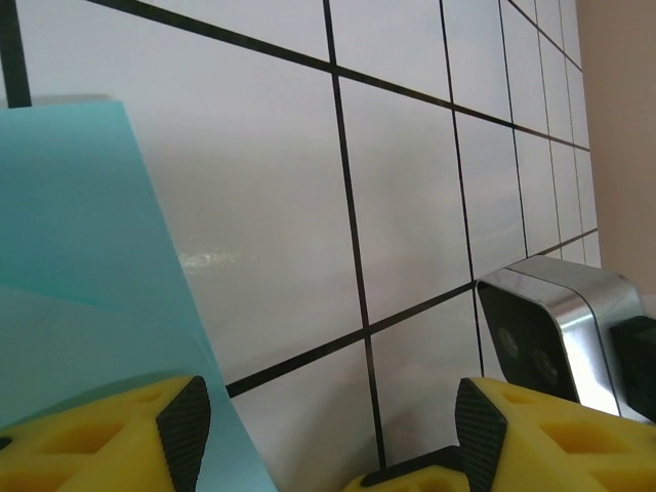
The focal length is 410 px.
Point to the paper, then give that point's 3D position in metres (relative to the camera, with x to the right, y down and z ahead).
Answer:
(83, 267), at (-0.052, 0.004, 0.086)

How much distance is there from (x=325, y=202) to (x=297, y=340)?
0.159 ft

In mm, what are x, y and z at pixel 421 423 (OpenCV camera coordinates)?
(43, 78, 180)

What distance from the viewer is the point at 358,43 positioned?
0.538 ft

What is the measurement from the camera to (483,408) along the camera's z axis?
7.9cm

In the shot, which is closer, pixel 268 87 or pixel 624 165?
pixel 268 87

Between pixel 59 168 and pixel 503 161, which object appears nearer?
pixel 59 168

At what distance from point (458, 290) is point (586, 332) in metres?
0.119

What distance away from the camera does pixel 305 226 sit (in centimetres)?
13.6

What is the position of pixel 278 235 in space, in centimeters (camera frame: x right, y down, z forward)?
(-1.5, -0.4, 12.6)

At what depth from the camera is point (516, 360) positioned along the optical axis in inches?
5.09

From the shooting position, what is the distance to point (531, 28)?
0.352m

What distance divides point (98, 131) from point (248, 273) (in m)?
0.052

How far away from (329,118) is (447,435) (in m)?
0.158

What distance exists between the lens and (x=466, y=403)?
88 millimetres

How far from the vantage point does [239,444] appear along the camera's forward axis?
11.1 centimetres

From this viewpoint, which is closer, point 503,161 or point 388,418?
point 388,418

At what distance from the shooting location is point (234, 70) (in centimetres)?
11.8
